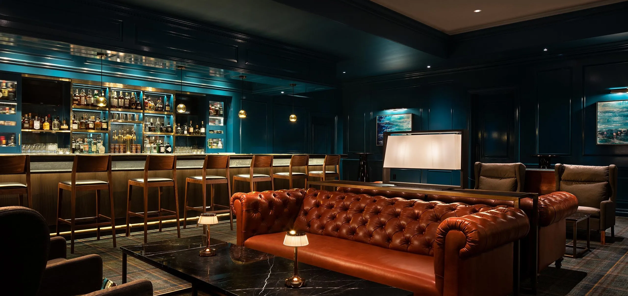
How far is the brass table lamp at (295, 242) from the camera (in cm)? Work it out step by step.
Edges: (295, 230), (295, 287)
True size: about 29.6 cm
Size in pixels = 287 - 230 = 57 px
Focal length: about 410 px
Depth = focal length * true size / size in pixels = 410 * 29.6 / 57 = 212.9 cm
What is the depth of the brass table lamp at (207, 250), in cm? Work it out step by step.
Edges: (207, 212), (207, 256)
True size: about 29.5 cm
Size in pixels = 256 - 212 = 44 px
Depth = focal length * true size / size in pixels = 410 * 29.5 / 44 = 274.9 cm
